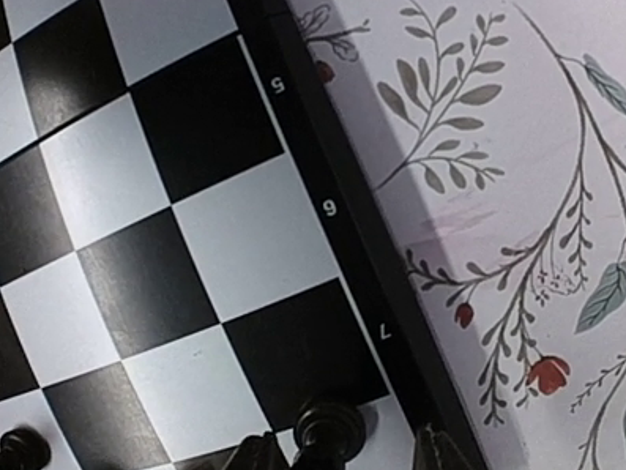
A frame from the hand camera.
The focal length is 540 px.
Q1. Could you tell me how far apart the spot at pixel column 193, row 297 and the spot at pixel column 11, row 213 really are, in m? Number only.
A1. 0.060

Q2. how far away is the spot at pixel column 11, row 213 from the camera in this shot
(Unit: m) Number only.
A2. 0.138

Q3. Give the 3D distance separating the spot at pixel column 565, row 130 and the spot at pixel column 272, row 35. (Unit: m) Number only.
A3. 0.080

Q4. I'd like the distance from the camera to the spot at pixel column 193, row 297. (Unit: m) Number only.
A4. 0.131

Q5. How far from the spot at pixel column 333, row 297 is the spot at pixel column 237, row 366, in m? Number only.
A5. 0.030

